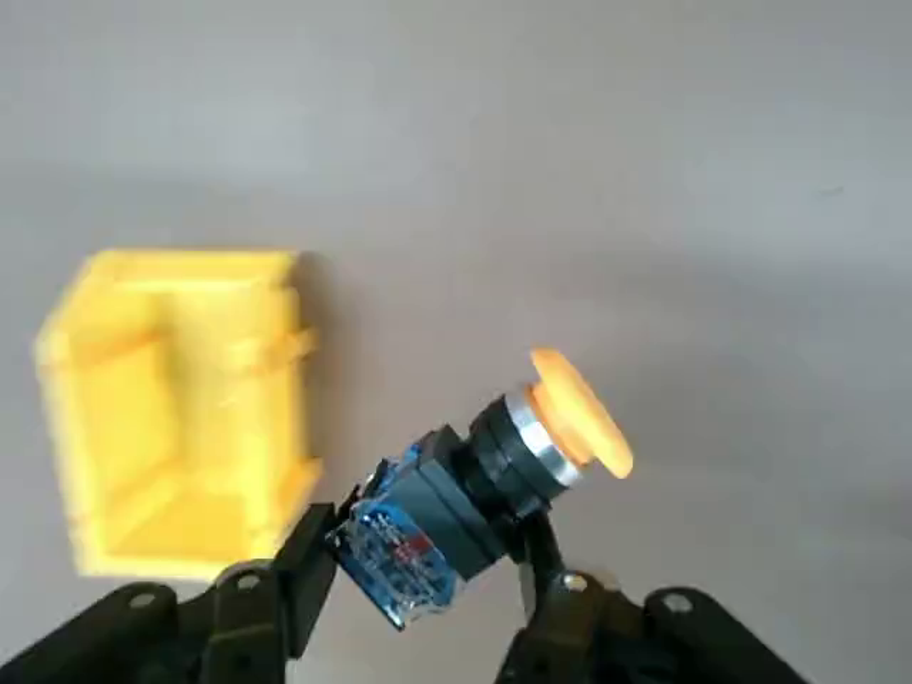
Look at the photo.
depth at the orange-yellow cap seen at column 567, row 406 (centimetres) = 12.7
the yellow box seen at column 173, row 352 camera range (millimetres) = 343
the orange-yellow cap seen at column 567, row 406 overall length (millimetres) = 35
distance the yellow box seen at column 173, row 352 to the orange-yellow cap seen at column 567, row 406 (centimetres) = 29.7
